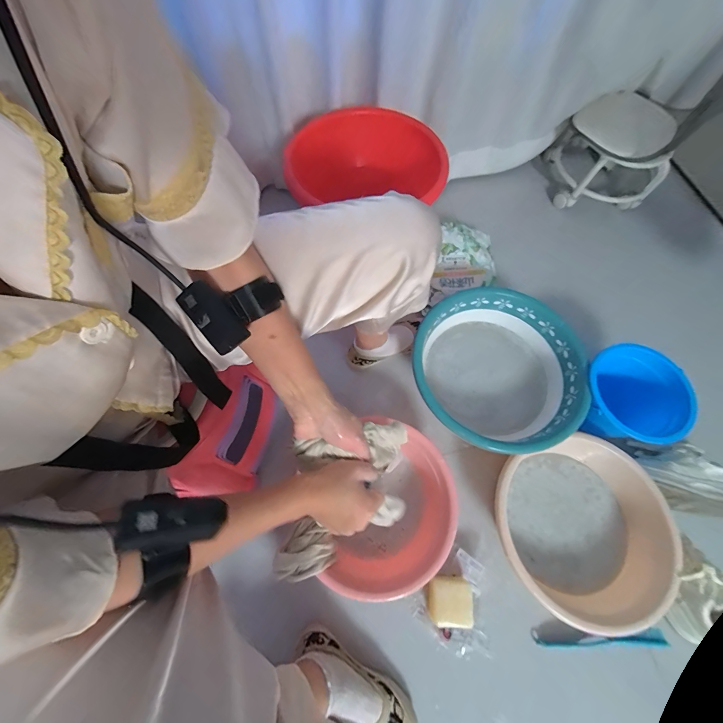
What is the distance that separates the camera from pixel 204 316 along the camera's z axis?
0.29m

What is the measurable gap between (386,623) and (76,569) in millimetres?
581

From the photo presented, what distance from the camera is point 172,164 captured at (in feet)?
0.71

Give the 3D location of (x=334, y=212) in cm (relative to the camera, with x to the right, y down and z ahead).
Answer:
(-3.1, -17.0, 35.6)

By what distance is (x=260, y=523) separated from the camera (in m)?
0.31

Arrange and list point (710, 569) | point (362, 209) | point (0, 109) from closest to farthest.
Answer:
point (0, 109), point (362, 209), point (710, 569)

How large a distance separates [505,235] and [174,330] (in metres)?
1.32

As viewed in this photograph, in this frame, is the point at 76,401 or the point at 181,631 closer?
the point at 76,401

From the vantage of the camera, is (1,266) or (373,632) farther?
(373,632)

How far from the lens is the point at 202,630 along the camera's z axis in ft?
0.89

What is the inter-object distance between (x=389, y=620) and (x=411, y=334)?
1.972 feet

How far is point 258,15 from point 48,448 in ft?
2.95

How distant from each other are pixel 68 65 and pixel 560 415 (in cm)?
78.8

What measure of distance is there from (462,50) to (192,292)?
0.93 m

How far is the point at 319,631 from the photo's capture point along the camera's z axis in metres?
0.58

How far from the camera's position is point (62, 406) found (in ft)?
0.64

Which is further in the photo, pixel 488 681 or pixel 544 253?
pixel 544 253

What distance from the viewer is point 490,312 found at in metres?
0.78

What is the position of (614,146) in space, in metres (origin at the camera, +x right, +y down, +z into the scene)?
(0.665, -0.567, 0.822)

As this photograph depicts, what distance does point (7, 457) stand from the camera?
0.580 ft

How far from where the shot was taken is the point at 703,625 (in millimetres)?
563

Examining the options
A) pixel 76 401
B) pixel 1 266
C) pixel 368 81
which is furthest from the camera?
pixel 368 81

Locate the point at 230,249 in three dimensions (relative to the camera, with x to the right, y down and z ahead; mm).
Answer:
(-124, -107, 296)
